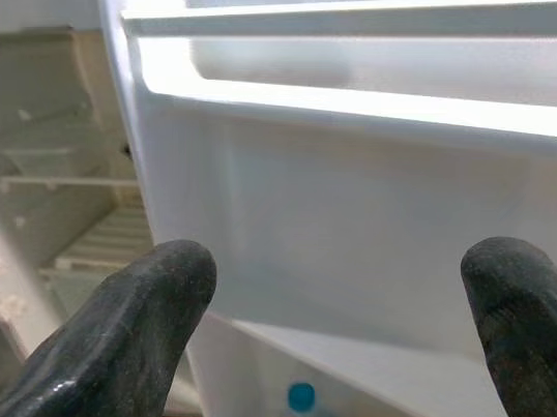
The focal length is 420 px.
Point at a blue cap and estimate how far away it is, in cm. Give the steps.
Location: (301, 392)
Opposite edges: (301, 383), (301, 412)
Span in the image = 412 - 383 = 29 px
Actual span ≈ 3.1 cm
Depth = focal length · actual span / span in the image = 420 · 3.1 / 29 = 44.9 cm
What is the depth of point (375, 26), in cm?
19.3
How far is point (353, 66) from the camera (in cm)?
27.7
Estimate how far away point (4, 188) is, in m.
0.674
